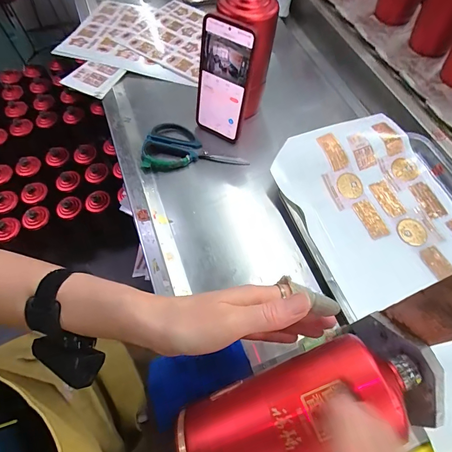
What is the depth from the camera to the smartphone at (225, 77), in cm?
46.4
